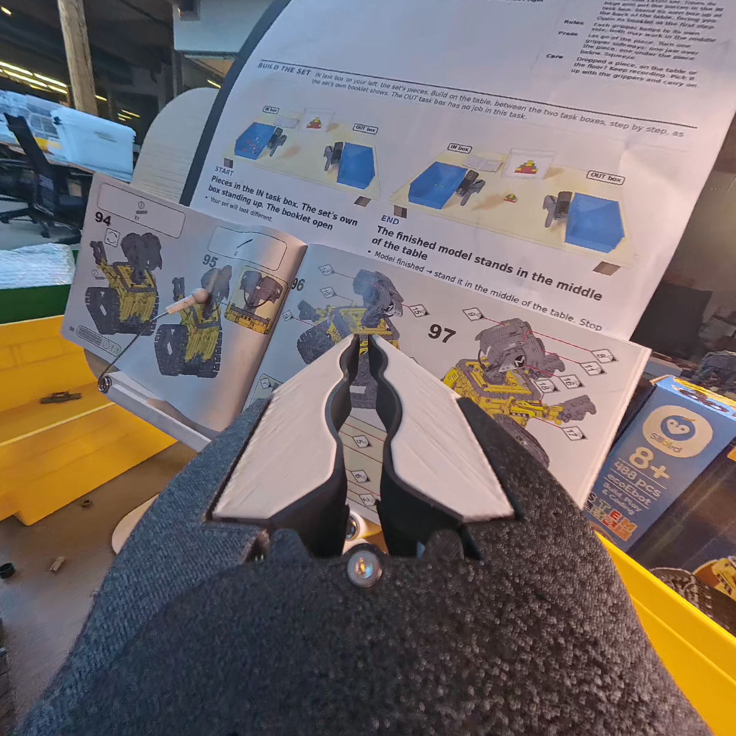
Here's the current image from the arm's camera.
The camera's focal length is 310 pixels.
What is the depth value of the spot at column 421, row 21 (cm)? about 19.6 cm
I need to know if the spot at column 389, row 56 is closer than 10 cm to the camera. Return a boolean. false
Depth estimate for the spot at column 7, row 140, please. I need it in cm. about 329.6 cm
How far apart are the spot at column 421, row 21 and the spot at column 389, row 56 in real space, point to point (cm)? about 3.3 cm
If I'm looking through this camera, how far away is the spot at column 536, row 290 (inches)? about 6.0 in
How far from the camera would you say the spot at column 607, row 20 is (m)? about 0.168 m
